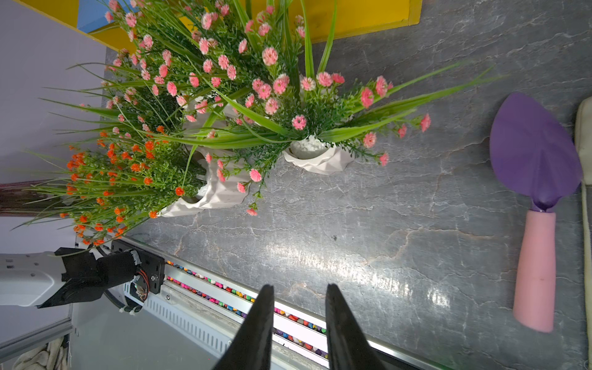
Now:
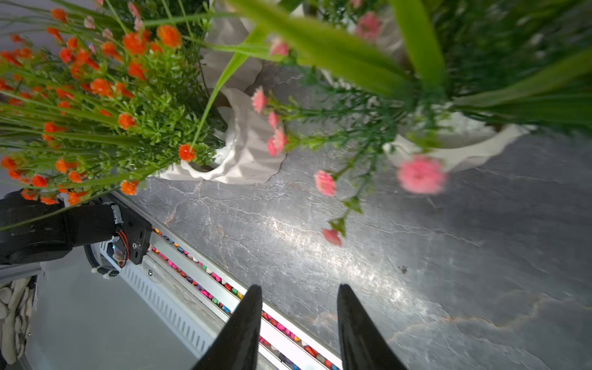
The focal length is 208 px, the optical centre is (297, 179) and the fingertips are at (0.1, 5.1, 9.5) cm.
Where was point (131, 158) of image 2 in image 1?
[150, 201]
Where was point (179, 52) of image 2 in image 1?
[170, 140]
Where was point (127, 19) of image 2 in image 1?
[138, 126]
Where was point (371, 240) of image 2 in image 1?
[313, 224]
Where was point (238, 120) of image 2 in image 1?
[210, 166]
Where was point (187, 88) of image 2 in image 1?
[177, 156]
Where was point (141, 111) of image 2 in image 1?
[153, 174]
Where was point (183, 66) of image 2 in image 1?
[173, 146]
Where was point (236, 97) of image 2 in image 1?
[207, 152]
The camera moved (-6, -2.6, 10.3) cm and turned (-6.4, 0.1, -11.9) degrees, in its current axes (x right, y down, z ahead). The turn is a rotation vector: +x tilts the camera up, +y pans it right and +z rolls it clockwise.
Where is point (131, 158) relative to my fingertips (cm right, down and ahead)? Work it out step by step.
Match in image 1: (150, 201)
Lens distortion: small
With the camera's turn undone = (150, 201) rotated by (6.4, -0.1, 11.9) degrees = (150, 147)
Disparity in x = 150 − 131 = 19 px
Pixels from centre = 150 − 297 = -147 px
Depth = (focal length × move right − pixels from centre × move ahead) / disparity = (208 × (-6) − (-147) × 10.3) / 19 = (-1248 − (-1514.1)) / 19 = 266.1 / 19 = 14.0 cm
Right of the camera = (x − centre x) × depth / focal length = (131 − 297) × 14.0 / 208 = -11.2 cm
Down from the camera = (y − centre y) × depth / focal length = (158 − 179) × 14.0 / 208 = -1.4 cm
From the fingertips = (right, down, depth) − fingertips = (-11.2, -1.4, 14.0) − (0.1, 5.1, 9.5) = (-11.3, -6.5, 4.5) cm
Is that point where the fingertips would close? no
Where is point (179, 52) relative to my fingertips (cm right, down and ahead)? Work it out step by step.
Match in image 1: (170, 140)
Lens distortion: small, but non-square pixels can throw off triangulation
Estimated depth ≈ 11.1 cm
Right of the camera ≈ -6.3 cm
Down from the camera ≈ -6.3 cm
From the fingertips = (right, down, depth) − fingertips = (-6.3, -6.3, 11.1) − (0.1, 5.1, 9.5) = (-6.4, -11.4, 1.6) cm
Is that point where the fingertips would close? no
